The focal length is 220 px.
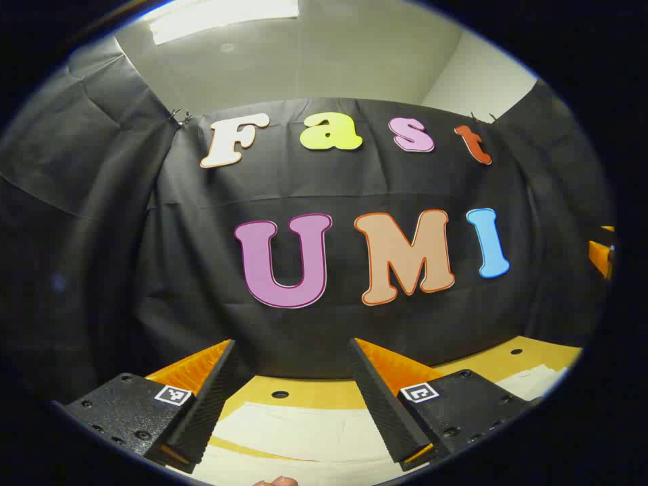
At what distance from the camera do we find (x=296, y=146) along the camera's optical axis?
27.90 inches

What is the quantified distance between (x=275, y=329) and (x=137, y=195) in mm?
781

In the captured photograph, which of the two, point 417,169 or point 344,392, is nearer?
point 344,392

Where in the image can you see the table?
(536, 354)

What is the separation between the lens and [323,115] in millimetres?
738

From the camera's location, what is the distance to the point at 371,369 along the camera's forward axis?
9.8 centimetres

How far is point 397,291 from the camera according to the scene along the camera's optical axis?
0.619 meters

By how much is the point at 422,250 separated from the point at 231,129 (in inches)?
35.61

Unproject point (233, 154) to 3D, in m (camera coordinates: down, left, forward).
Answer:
(-0.394, 0.334, 0.716)

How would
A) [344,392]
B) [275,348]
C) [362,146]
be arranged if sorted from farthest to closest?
[362,146] → [275,348] → [344,392]

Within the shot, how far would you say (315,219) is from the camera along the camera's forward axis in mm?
634

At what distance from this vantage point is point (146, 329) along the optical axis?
0.533m

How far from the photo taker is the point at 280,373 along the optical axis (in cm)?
60.8

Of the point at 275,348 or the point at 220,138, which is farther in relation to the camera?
the point at 220,138

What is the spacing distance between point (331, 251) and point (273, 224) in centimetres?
20.1

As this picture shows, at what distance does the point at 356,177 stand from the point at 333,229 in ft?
0.720

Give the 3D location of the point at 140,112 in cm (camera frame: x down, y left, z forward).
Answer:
(-70.3, 79.5, 52.7)

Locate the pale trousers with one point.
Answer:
(300, 428)

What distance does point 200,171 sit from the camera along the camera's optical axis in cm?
70.6
